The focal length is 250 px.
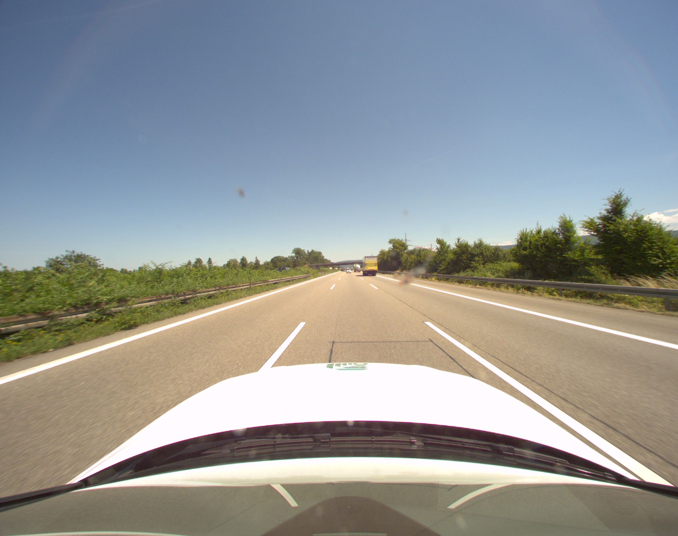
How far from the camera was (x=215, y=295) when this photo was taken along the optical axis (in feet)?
39.7

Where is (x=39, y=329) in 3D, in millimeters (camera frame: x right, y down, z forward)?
(-6242, 1265, 5196)

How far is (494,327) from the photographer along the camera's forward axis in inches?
246

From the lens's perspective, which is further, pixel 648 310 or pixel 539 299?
pixel 539 299

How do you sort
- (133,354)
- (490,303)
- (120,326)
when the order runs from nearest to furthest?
1. (133,354)
2. (120,326)
3. (490,303)

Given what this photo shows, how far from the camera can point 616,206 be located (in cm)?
1295

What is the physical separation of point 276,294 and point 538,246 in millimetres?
17752

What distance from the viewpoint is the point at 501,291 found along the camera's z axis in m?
15.0

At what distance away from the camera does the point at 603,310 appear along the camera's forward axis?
330 inches

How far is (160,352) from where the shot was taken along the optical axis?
15.6 ft

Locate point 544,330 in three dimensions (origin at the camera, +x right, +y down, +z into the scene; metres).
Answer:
(4.67, 1.47, 5.89)

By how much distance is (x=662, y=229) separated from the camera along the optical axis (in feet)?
39.9

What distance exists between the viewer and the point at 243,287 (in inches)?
601

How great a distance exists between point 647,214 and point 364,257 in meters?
38.8

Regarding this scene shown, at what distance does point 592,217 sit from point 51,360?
21.5 m

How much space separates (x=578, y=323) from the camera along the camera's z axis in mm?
6903

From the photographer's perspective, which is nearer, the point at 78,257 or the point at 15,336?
the point at 15,336

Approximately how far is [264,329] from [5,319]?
4654 mm

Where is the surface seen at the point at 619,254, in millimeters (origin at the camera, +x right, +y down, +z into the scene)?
(13684, -589, 12592)

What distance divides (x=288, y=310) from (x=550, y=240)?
17521 mm

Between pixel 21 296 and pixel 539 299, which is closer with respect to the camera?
pixel 21 296

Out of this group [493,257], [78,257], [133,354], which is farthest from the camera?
[78,257]

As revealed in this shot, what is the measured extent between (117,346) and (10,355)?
139cm
